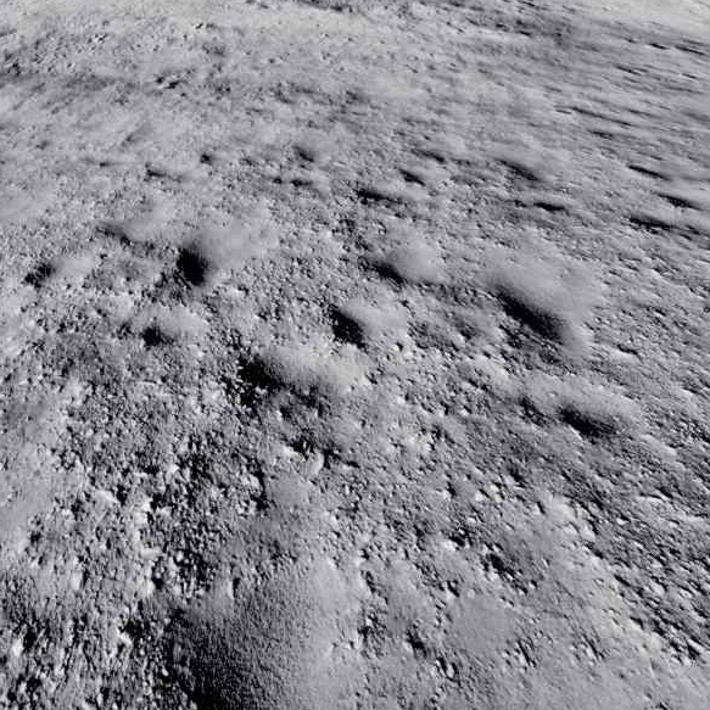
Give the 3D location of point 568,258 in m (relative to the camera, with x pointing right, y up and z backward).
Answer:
(2.70, 1.23, -4.97)

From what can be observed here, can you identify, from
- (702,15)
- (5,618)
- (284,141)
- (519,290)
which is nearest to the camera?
(5,618)

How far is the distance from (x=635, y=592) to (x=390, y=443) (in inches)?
67.3

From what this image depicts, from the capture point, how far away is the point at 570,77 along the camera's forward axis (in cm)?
1170

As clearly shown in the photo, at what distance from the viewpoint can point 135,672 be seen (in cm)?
208

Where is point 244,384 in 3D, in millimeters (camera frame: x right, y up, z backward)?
(-1025, -265, -3577)

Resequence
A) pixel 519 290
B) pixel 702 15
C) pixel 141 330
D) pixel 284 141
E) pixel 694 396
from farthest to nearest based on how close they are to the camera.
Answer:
pixel 702 15 → pixel 284 141 → pixel 519 290 → pixel 141 330 → pixel 694 396

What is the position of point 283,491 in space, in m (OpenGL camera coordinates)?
(-0.52, -0.98, -2.82)

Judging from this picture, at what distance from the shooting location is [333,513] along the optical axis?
270cm

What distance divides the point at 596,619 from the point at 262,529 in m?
2.04

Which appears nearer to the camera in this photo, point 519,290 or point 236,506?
point 236,506

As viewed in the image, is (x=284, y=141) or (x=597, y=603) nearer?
(x=597, y=603)

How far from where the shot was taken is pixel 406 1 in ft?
62.5

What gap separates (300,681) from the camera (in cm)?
206

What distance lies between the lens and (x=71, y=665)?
6.89ft

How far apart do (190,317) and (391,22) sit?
742 inches

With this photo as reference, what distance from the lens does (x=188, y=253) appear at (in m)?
5.19

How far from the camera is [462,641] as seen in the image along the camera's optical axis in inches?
86.0

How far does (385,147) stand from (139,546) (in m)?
7.92

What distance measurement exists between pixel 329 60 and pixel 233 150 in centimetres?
809

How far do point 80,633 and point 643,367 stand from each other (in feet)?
15.4

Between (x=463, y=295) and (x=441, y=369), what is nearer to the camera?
(x=441, y=369)

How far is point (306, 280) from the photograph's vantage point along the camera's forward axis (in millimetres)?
4726
